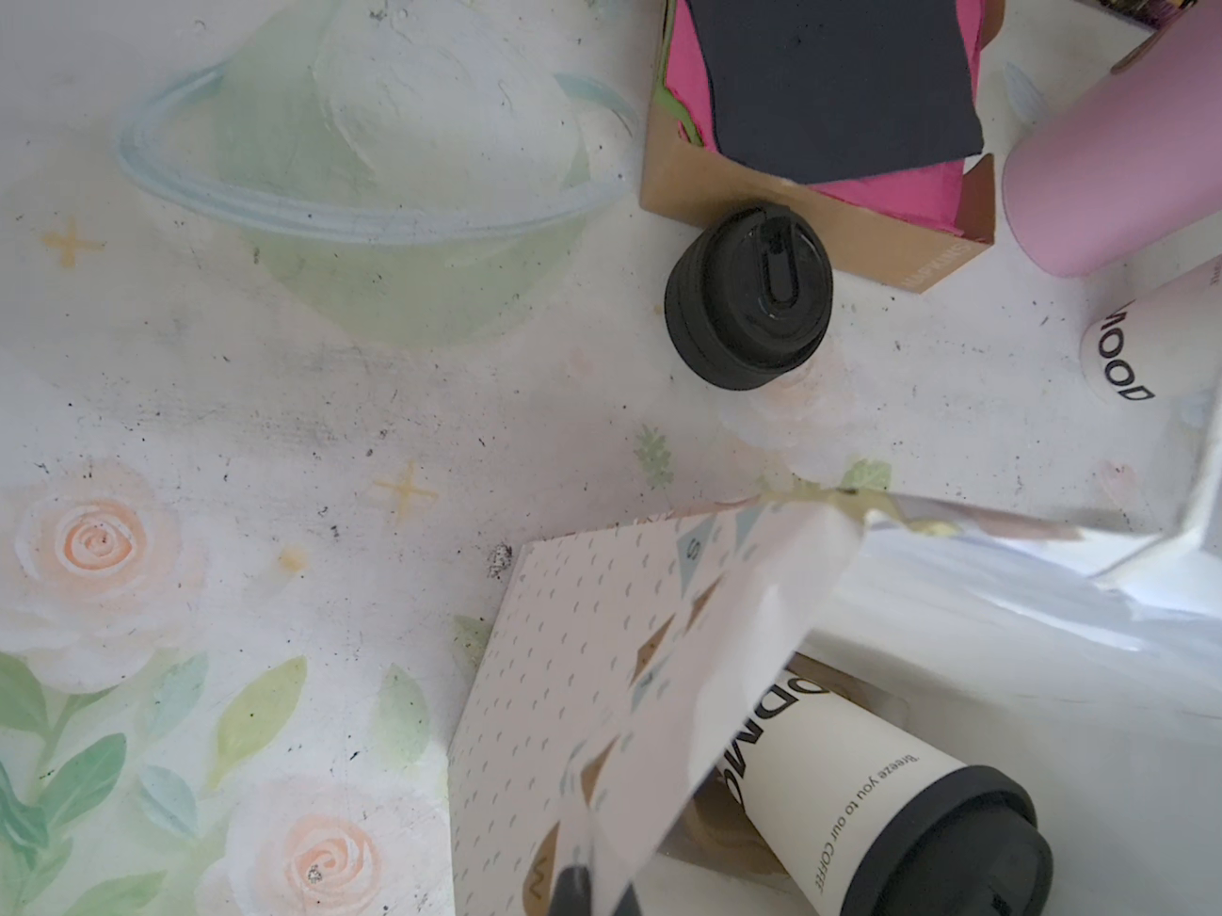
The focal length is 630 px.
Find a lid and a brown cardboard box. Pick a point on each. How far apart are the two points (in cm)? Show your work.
Lid: at (746, 303), depth ≈ 33.8 cm
Brown cardboard box: at (696, 185), depth ≈ 36.0 cm
Difference in the image plane ≈ 7.4 cm
Depth difference = 36.0 − 33.8 = 2.2 cm
Distance = √(difference in the image plane² + depth difference²) = √(7.4² + 2.2²) = 7.7 cm
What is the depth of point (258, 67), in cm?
32.9
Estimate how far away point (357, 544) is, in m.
0.32
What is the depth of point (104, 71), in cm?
30.9
